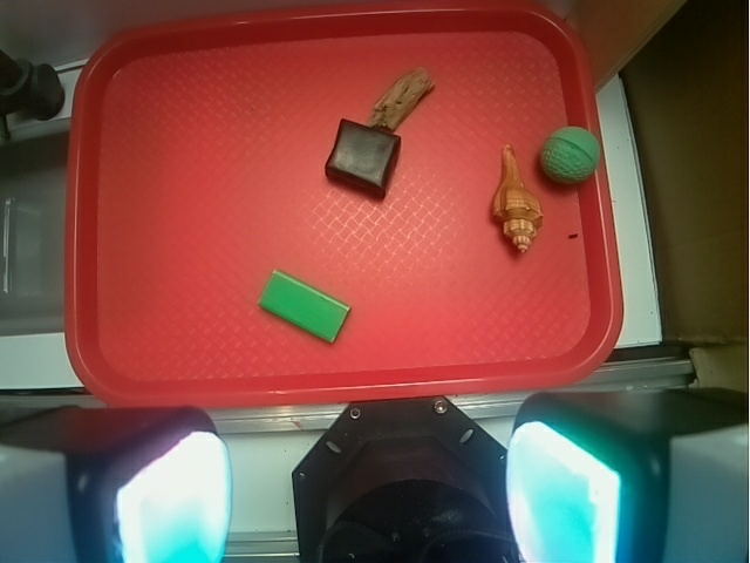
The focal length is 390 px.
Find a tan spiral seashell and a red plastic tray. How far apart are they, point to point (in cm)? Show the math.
Tan spiral seashell: pixel (516, 199), depth ≈ 27.0 cm
Red plastic tray: pixel (118, 353), depth ≈ 28.9 cm
Gap across the image ≈ 31.6 cm
Depth gap = 28.9 - 27.0 = 1.9 cm
Total distance = √(gap across the image² + depth gap²) = √(31.6² + 1.9²) = 31.7 cm
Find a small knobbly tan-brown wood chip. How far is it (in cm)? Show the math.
Location: (401, 96)
Opposite edges: (377, 125), (425, 73)
Apparent span = √((425 - 377)² + (125 - 73)²) = 71 px
Physical span ≈ 5.6 cm
Depth = focal length · physical span / apparent span = 390 · 5.6 / 71 = 30.8 cm
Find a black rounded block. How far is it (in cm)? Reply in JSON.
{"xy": [361, 156], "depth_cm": 28.1}
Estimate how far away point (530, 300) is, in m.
0.287
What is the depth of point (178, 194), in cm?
30.0
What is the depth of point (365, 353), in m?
0.286
